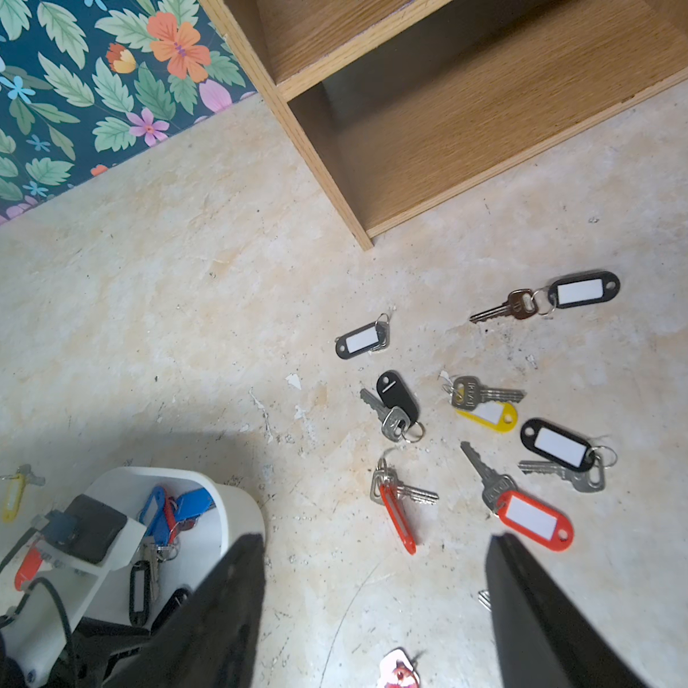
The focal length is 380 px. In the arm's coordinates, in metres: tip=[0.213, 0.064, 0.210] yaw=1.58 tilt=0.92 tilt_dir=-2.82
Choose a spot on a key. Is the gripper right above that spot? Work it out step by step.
Key: at (470, 393)
Spot straight below the gripper: (474, 526)
Offset right in the picture ≈ 0.007 m
Offset up in the picture ≈ 0.089 m
Picture right, in the arm's axes = (cos(yaw), sin(yaw)) = (cos(1.58), sin(1.58)) = (-0.009, 1.000)
Picture up, in the arm's axes = (-sin(yaw), cos(yaw)) = (-1.000, -0.009)
Move = offset right · picture right + offset up · picture up = 0.007 · (-0.009, 1.000) + 0.089 · (-1.000, -0.009) = (-0.089, 0.006) m
New position = tip + move = (0.213, 0.064) + (-0.089, 0.006) = (0.124, 0.070) m
Distance to move = √((-0.089)² + 0.006²) = 0.089 m
Lined up (within 0.02 m)? 0.089 ≥ 0.02, so no
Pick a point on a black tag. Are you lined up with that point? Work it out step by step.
Black tag: at (394, 393)
Spot straight below the gripper: (474, 526)
Offset right in the picture ≈ -0.053 m
Offset up in the picture ≈ 0.093 m
Picture right, in the arm's axes = (cos(yaw), sin(yaw)) = (cos(1.58), sin(1.58)) = (-0.009, 1.000)
Picture up, in the arm's axes = (-sin(yaw), cos(yaw)) = (-1.000, -0.009)
Move = offset right · picture right + offset up · picture up = -0.053 · (-0.009, 1.000) + 0.093 · (-1.000, -0.009) = (-0.093, -0.054) m
New position = tip + move = (0.213, 0.064) + (-0.093, -0.054) = (0.120, 0.010) m
Distance to move = √((-0.093)² + (-0.054)²) = 0.108 m
Lined up (within 0.02 m)? 0.108 ≥ 0.02, so no
